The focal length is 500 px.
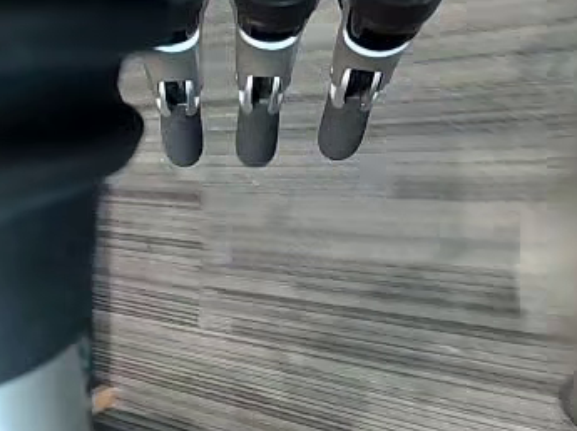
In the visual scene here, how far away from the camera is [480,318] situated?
2.018 feet

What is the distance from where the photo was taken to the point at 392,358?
660 millimetres

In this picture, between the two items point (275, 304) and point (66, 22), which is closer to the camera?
point (66, 22)

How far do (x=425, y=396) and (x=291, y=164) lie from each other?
345 millimetres

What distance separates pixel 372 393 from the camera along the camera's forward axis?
26.49 inches

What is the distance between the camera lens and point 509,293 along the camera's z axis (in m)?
0.603

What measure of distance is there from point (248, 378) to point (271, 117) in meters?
0.636

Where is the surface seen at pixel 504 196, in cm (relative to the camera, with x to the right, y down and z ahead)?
(23.4, -1.9, 60.2)

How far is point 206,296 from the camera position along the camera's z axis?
2.529 ft

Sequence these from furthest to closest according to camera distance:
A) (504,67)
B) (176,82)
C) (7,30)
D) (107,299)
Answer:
1. (107,299)
2. (504,67)
3. (176,82)
4. (7,30)

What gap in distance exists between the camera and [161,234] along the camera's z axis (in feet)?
2.638

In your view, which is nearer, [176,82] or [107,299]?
[176,82]

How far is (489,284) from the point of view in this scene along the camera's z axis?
61.1cm

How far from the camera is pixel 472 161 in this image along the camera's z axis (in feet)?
2.010

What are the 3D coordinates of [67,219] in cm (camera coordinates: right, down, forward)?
(-2.9, 0.0, 6.3)

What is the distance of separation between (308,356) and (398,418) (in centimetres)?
13.8

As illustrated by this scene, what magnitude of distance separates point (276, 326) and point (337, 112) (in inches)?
23.30

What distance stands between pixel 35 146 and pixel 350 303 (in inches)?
25.48

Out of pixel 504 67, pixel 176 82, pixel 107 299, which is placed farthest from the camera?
pixel 107 299

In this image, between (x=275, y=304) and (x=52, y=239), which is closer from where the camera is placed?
(x=52, y=239)

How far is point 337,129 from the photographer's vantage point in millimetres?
176

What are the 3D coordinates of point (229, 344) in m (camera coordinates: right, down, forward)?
(-0.089, 0.199, 0.758)

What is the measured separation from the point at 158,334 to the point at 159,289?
78mm
